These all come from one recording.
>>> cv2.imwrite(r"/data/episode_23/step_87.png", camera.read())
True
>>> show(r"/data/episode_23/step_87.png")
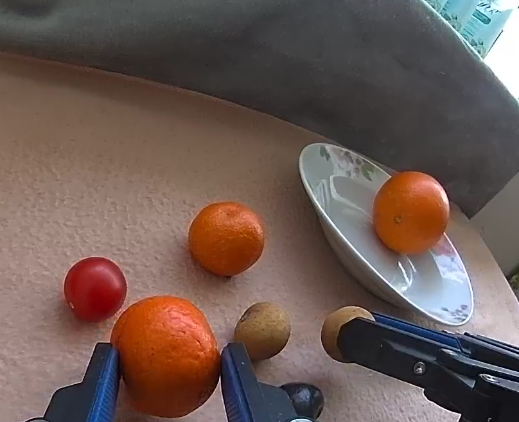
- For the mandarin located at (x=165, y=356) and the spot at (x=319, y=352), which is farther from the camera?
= spot at (x=319, y=352)
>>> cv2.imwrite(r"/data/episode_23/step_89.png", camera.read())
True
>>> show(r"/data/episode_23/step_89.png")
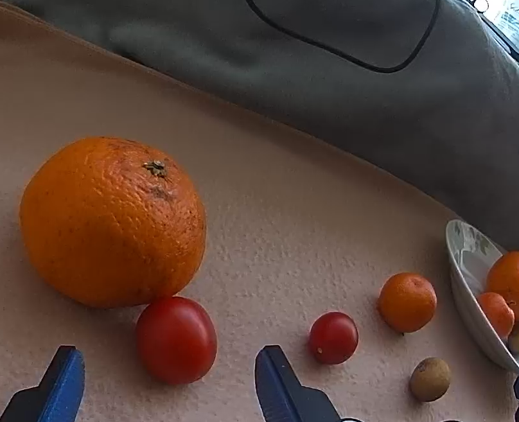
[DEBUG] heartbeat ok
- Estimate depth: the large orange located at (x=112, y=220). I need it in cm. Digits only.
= 11.8
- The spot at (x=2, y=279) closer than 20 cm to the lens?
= Yes.
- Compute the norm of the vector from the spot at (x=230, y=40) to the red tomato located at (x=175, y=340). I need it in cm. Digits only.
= 23.4
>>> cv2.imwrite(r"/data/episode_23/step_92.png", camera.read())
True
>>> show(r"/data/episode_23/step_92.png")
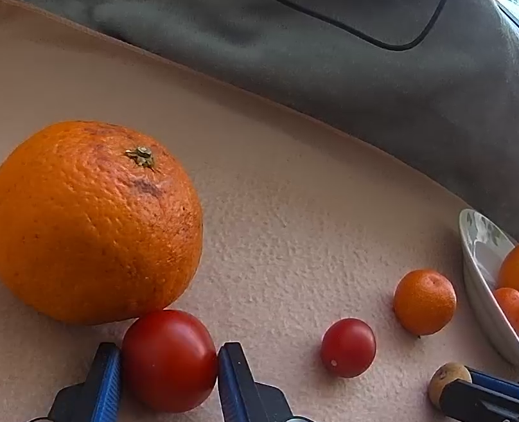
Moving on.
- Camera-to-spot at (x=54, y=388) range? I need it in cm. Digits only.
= 9.6
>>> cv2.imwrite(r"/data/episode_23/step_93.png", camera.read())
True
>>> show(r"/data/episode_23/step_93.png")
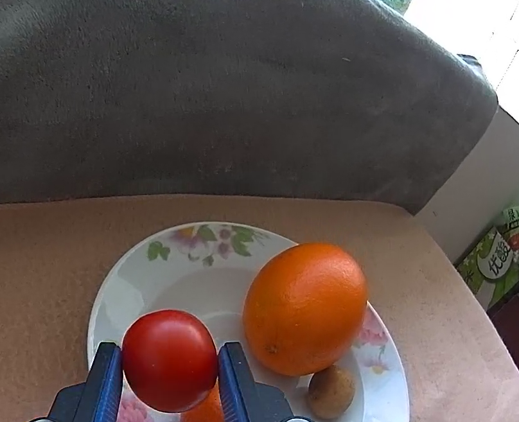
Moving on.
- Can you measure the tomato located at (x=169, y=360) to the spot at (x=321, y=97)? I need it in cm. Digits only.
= 20.9
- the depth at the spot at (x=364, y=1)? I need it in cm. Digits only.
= 22.7
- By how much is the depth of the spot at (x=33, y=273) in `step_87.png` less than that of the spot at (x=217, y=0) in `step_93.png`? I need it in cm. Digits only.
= 3.4
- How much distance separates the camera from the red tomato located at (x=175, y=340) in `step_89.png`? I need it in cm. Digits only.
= 12.8
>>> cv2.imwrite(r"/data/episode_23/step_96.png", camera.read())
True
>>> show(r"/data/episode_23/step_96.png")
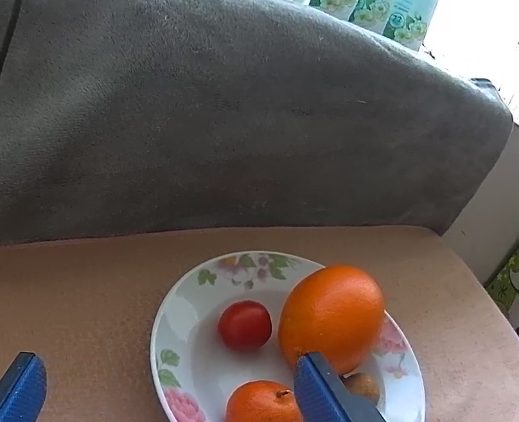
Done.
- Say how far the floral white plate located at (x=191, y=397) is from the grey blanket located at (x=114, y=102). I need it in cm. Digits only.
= 15.9
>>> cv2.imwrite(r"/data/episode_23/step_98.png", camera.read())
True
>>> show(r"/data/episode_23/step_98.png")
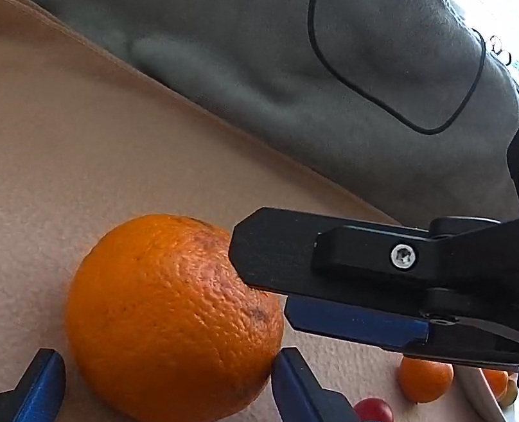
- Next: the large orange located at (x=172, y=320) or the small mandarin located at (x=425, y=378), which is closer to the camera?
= large orange
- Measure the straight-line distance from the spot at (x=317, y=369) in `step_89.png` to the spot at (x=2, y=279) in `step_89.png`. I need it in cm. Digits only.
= 14.6
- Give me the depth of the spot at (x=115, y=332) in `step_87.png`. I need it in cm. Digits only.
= 11.3
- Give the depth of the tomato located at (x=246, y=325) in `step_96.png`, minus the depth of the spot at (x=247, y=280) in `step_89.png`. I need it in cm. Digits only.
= 3.2
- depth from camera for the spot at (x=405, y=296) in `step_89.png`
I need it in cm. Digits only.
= 22.0
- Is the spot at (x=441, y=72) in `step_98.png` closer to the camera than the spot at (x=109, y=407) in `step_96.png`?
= No.
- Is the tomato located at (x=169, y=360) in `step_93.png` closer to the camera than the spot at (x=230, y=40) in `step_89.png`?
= Yes.
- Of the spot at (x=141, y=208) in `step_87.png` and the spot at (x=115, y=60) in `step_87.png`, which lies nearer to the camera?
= spot at (x=141, y=208) in `step_87.png`
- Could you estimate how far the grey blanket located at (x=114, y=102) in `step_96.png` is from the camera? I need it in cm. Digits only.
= 19.1
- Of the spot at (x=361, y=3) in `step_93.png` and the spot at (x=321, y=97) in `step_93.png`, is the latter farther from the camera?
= Yes.
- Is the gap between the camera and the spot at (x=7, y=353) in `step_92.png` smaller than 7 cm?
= No.
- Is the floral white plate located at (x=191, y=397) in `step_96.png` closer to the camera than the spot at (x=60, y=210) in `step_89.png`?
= No.
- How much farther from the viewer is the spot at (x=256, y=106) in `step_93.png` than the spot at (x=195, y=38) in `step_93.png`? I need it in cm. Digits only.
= 5.6
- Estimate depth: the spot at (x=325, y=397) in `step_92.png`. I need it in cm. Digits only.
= 14.7
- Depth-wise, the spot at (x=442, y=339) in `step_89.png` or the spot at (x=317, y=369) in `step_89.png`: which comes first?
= spot at (x=317, y=369) in `step_89.png`
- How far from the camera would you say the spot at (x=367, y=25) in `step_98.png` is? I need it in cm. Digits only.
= 23.6
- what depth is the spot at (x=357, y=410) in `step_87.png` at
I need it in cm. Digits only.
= 17.7
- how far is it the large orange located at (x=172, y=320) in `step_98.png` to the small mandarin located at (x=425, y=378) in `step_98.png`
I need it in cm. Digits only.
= 18.5
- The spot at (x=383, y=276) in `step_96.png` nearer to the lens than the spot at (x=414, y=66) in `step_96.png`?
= No.
